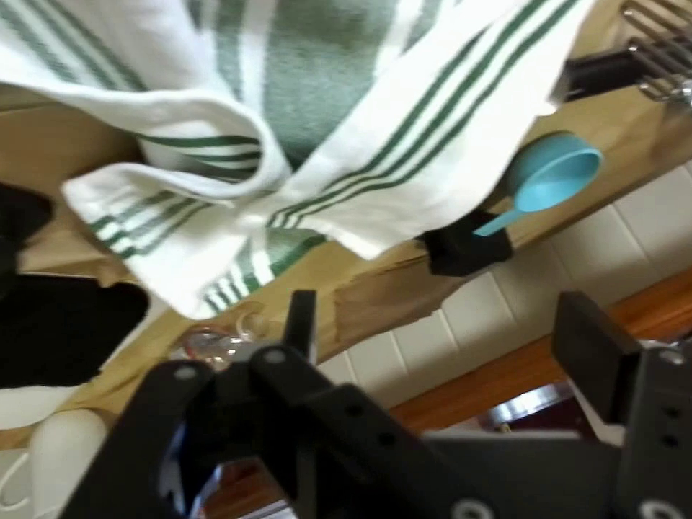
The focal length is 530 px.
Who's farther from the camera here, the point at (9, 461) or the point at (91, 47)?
point at (9, 461)
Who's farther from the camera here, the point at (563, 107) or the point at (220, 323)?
point at (220, 323)
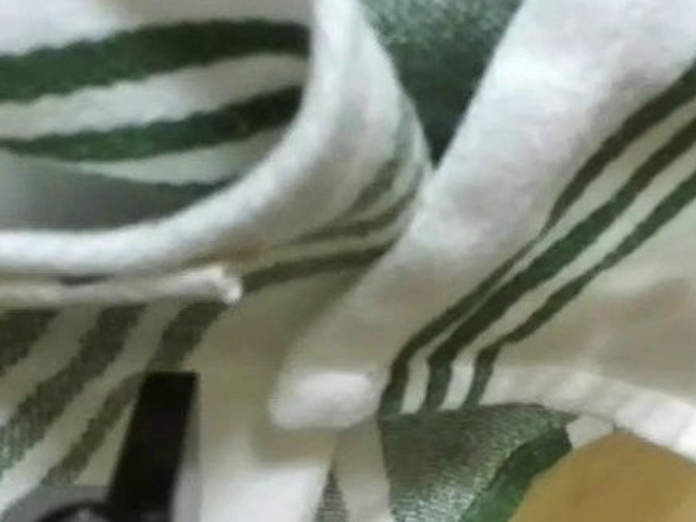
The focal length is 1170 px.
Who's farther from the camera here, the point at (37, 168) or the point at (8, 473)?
point at (8, 473)
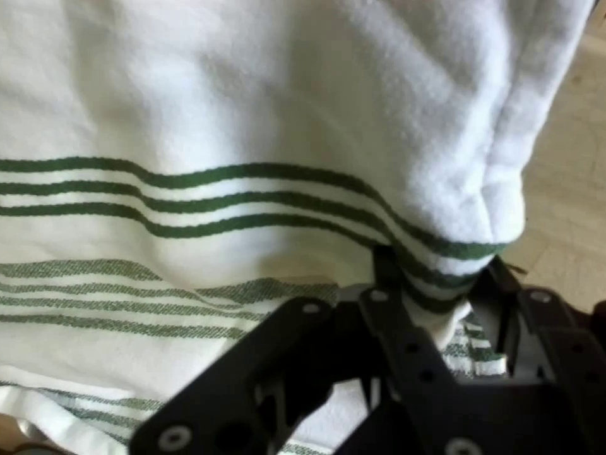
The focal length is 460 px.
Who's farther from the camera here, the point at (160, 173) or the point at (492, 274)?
point at (160, 173)
